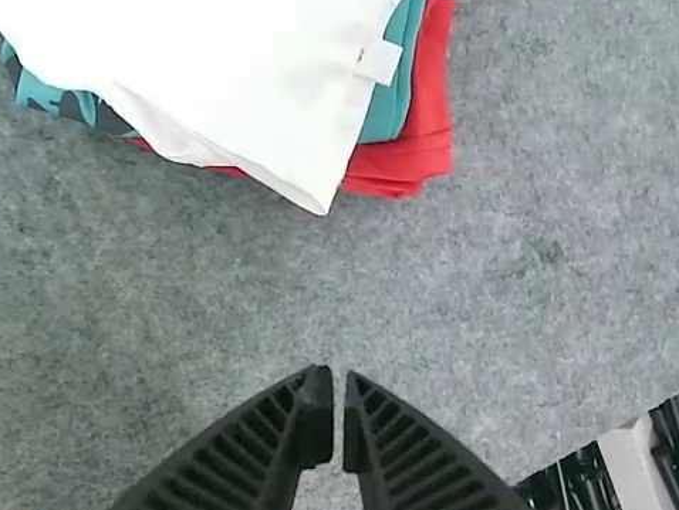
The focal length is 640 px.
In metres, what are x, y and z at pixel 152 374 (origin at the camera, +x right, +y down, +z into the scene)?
(-0.078, 0.050, 0.272)

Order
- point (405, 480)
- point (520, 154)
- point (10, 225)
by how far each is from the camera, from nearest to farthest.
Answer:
1. point (405, 480)
2. point (10, 225)
3. point (520, 154)

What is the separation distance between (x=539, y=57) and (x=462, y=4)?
4.6cm

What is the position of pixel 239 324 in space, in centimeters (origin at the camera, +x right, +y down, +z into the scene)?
(-4.3, 3.0, 28.0)

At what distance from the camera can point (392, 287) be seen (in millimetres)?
299

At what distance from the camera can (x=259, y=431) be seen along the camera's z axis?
0.11m

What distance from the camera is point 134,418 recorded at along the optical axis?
27.1cm

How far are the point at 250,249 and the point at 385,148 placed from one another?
7.4cm

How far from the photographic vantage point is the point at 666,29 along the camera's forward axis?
1.089ft

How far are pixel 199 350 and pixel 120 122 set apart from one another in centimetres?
9.7

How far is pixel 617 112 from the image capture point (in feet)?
1.07

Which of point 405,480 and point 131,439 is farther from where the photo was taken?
point 131,439

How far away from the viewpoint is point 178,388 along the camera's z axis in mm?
274

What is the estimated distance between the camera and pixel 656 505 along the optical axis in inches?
40.90

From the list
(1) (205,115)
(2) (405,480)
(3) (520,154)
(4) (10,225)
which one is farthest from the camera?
(3) (520,154)

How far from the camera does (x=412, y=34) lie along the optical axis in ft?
0.78

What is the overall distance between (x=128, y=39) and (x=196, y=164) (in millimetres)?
46

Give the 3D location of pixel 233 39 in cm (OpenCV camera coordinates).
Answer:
(-3.4, -7.1, 21.7)

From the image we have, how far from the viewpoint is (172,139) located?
0.759 ft

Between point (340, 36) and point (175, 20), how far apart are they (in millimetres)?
53

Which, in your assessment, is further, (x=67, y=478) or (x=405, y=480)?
(x=67, y=478)

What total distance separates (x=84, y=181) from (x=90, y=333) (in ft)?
0.20
